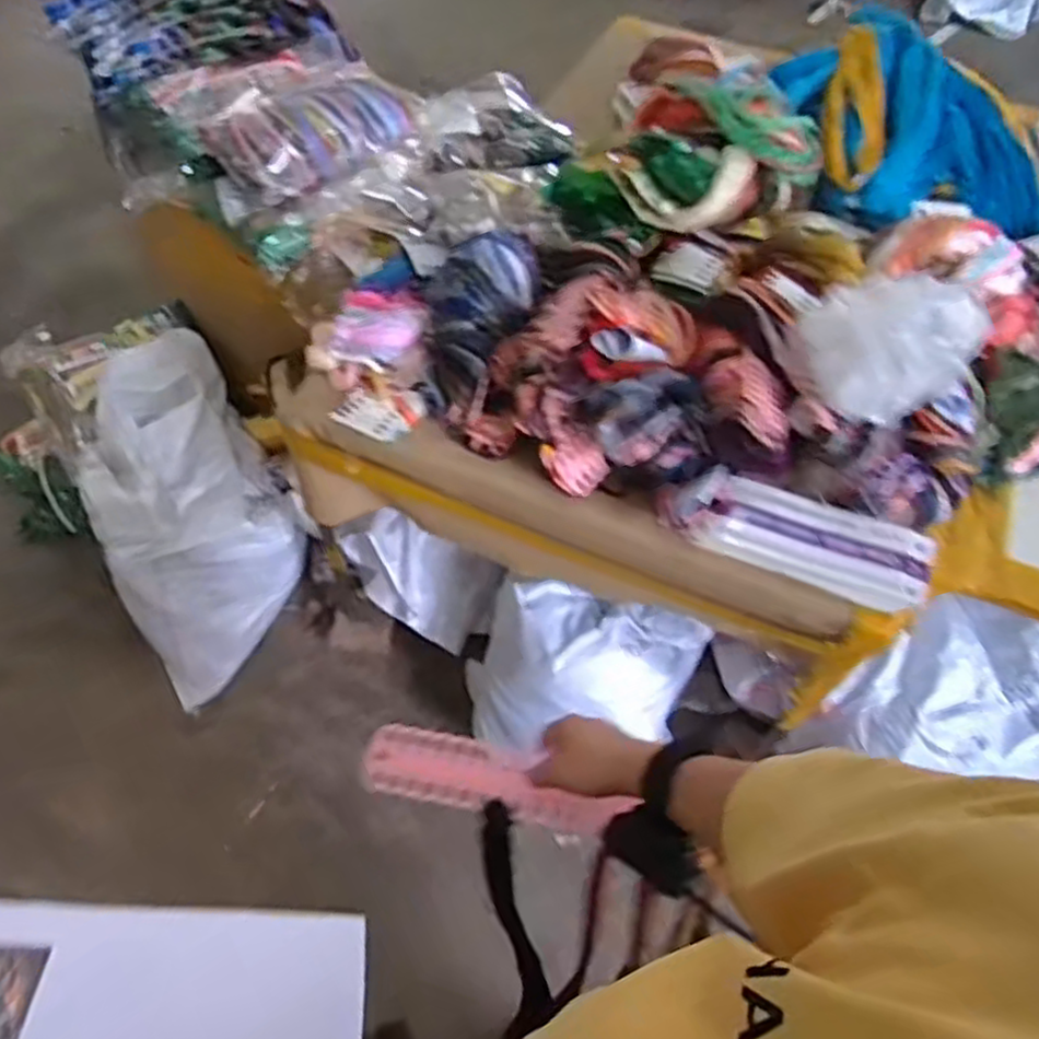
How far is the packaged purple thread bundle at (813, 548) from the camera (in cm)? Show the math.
Opposite edges: (663, 494), (928, 581)
Real span ~ 32.9 cm
Span in the image = sqrt((928 - 663)**2 + (581 - 494)**2) = 279 px
Focal length ~ 780 px
Depth = focal length * real span / span in the image = 780 * 32.9 / 279 = 92.0 cm
